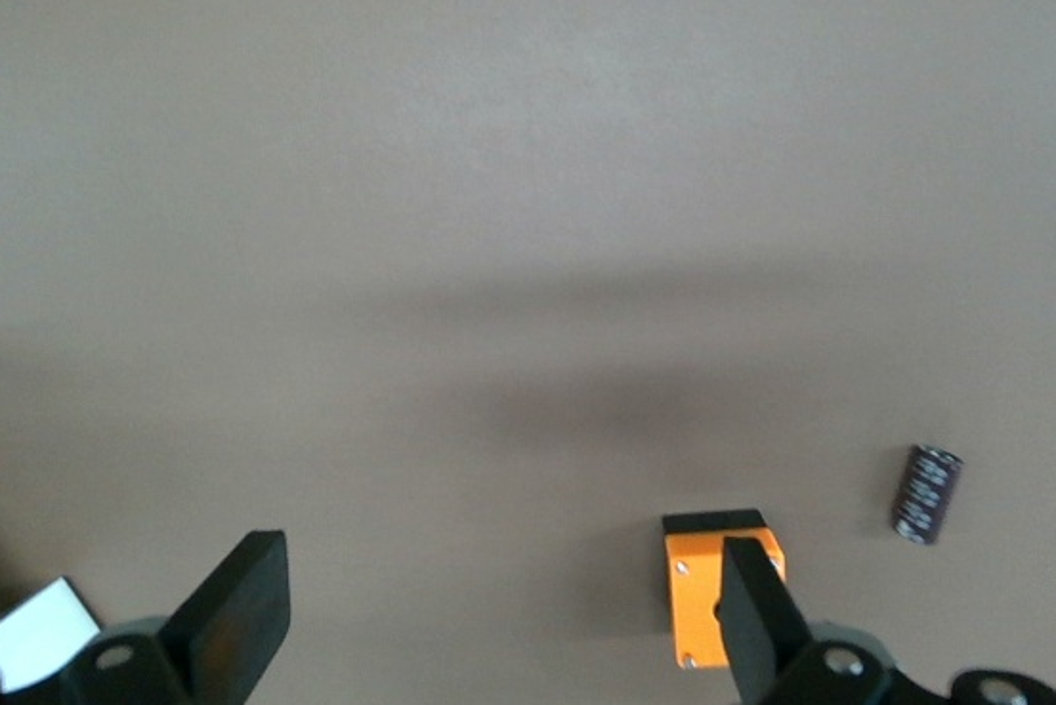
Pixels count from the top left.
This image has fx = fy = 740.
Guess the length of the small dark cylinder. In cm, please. 6.6
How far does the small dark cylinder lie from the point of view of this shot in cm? 49.9
